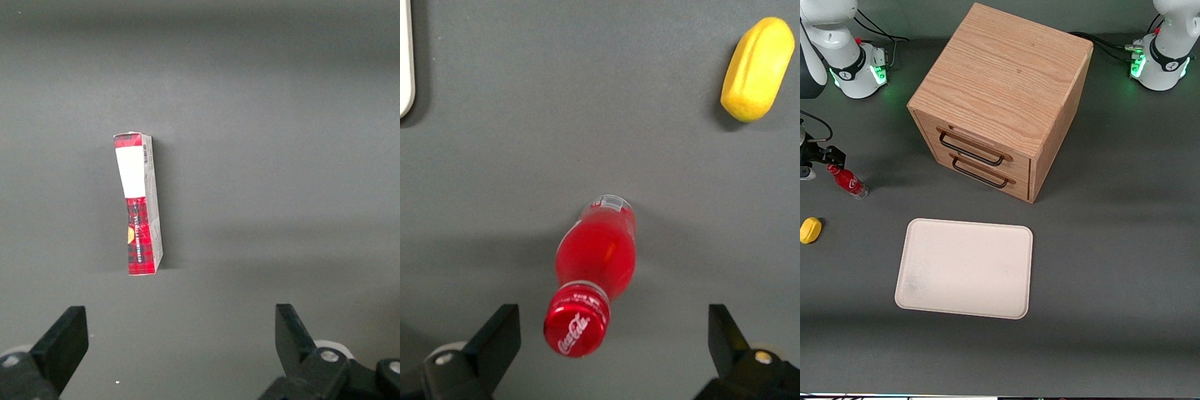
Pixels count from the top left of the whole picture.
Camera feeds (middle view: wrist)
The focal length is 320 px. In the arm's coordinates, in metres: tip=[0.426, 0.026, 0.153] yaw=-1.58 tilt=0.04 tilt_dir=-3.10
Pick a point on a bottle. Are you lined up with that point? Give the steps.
Bottle: at (594, 265)
Spot straight below the gripper: (610, 310)
Gap right in the picture ≈ -0.009 m
Gap up in the picture ≈ 0.017 m
Picture right, in the arm's axes = (cos(yaw), sin(yaw)) = (cos(-1.58), sin(-1.58)) = (-0.009, -1.000)
Picture up, in the arm's axes = (-sin(yaw), cos(yaw)) = (1.000, -0.009)
Move = gap right × picture right + gap up × picture up = -0.009 × (-0.009, -1.000) + 0.017 × (1.000, -0.009) = (0.017, 0.009) m
Target = tip + move = (0.426, 0.026) + (0.017, 0.009) = (0.443, 0.035) m
Distance to move = √(0.017² + 0.009²) = 0.019 m
Lined up (within 0.02 m)? 0.019 < 0.02, so yes
